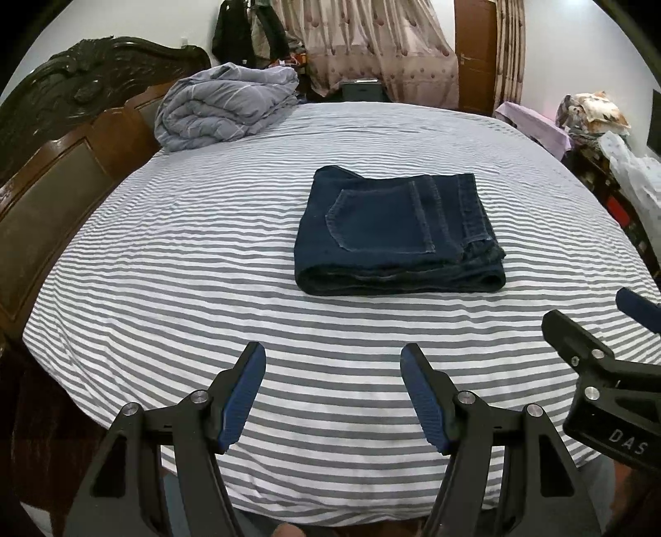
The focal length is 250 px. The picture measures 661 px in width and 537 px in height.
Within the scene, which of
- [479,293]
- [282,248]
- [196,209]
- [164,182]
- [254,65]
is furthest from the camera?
[254,65]

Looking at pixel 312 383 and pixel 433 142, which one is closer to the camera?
pixel 312 383

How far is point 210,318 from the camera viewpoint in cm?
31.3

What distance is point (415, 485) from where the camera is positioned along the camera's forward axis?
0.176 m

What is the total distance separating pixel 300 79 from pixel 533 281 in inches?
137.56

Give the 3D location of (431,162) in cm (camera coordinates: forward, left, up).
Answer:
(57.7, -26.1, 30.1)

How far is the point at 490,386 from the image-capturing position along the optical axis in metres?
0.230

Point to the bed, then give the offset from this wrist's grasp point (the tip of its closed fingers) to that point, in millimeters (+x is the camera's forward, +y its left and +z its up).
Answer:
(206, 289), offset (213, 183, 19)

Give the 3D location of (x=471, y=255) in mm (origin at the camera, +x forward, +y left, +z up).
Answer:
(312, -193, 32)

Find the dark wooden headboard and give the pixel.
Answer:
(59, 132)

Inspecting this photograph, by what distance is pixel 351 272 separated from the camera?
30.1cm

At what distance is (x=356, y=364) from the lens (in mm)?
267

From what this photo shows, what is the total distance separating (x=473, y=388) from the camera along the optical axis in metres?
0.232

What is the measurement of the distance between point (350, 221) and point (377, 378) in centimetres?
21.7

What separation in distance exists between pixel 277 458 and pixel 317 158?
25.25 inches

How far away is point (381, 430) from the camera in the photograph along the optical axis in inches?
8.64

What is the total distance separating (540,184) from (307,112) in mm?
1032

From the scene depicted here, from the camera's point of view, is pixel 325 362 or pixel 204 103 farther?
pixel 204 103

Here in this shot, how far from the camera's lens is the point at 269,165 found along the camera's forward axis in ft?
1.989

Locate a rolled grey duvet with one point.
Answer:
(227, 108)
